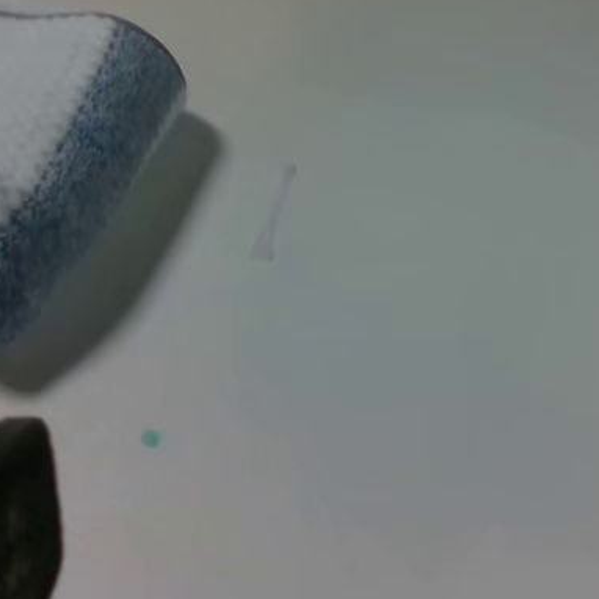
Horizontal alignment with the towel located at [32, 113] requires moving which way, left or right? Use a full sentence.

Horizontally, the towel located at [32, 113] is offset from the gripper to the left.

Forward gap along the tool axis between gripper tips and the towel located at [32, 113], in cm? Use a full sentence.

Along the tool axis, the towel located at [32, 113] sits beyond the tool tip by 31.4 centimetres.

